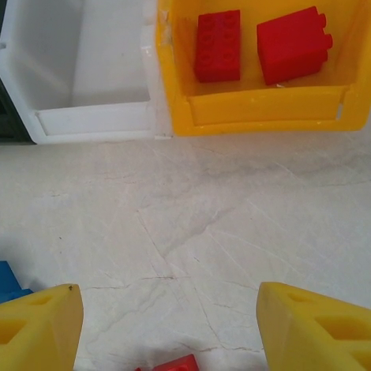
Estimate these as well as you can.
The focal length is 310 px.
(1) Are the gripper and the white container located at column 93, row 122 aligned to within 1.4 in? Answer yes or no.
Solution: no
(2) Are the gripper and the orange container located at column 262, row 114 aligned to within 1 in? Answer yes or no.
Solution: no
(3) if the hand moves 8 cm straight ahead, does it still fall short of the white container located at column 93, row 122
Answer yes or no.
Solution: yes
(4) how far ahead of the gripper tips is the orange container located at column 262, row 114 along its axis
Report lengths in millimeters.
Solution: 125 mm
